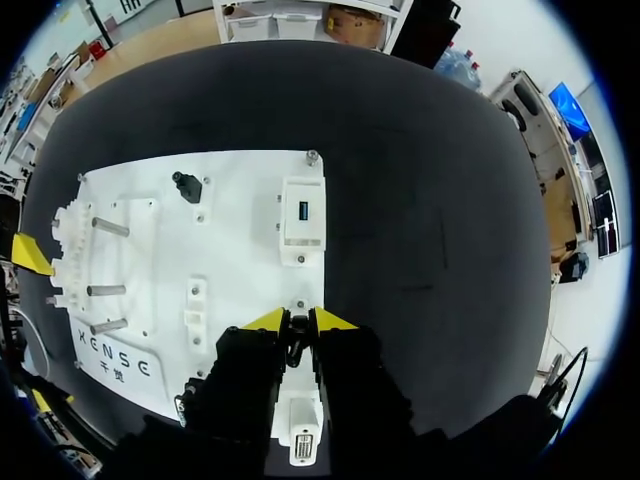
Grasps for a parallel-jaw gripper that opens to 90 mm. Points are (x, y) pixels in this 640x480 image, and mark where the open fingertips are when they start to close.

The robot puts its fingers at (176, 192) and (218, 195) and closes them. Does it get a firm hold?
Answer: Yes

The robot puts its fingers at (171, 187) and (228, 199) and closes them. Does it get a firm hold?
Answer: Yes

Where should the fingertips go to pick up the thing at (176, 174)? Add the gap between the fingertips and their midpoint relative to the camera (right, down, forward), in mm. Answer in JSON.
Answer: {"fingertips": [[170, 193], [225, 197]], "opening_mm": 48, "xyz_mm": [-81, -28, 135]}

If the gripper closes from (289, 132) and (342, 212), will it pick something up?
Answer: No

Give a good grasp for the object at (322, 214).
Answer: [[266, 218], [338, 219]]

